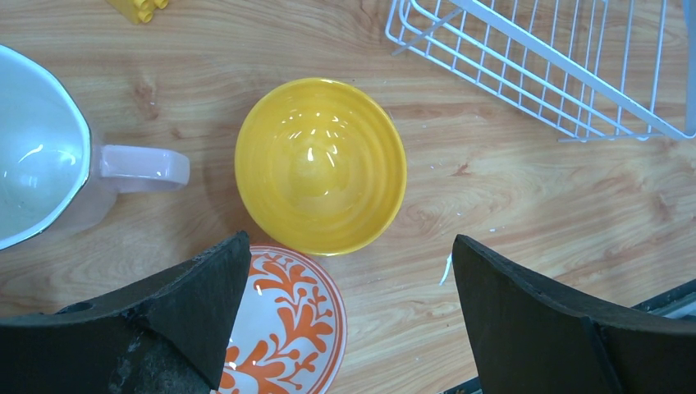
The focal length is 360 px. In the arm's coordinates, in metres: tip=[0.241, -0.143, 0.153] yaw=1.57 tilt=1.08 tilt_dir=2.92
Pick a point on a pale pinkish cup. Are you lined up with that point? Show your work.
Pale pinkish cup: at (66, 172)
Spot straight below the gripper: (298, 244)
Error right in the image: about -0.141 m
Error up in the image: about 0.042 m
Image right, in the arm's axes = (cos(yaw), sin(yaw)) = (cos(1.57), sin(1.57)) = (0.001, 1.000)
Image up, in the arm's axes = (-sin(yaw), cos(yaw)) = (-1.000, 0.001)
Move = error right * image right + error up * image up = -0.141 * (0.001, 1.000) + 0.042 * (-1.000, 0.001) = (-0.042, -0.141) m
Target = tip + move = (0.241, -0.143) + (-0.042, -0.141) = (0.199, -0.284) m
Length of the move = sqrt((-0.042)^2 + (-0.141)^2) = 0.147 m
Lined up (within 0.02 m)? 0.147 >= 0.02, so no
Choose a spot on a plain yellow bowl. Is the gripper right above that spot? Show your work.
Plain yellow bowl: at (320, 156)
Spot straight below the gripper: (298, 244)
Error right in the image: about 0.024 m
Error up in the image: about 0.070 m
Image right, in the arm's axes = (cos(yaw), sin(yaw)) = (cos(1.57), sin(1.57)) = (0.001, 1.000)
Image up, in the arm's axes = (-sin(yaw), cos(yaw)) = (-1.000, 0.001)
Move = error right * image right + error up * image up = 0.024 * (0.001, 1.000) + 0.070 * (-1.000, 0.001) = (-0.070, 0.024) m
Target = tip + move = (0.241, -0.143) + (-0.070, 0.024) = (0.171, -0.119) m
Length of the move = sqrt((-0.070)^2 + 0.024^2) = 0.074 m
Lined up (within 0.02 m)? 0.074 >= 0.02, so no
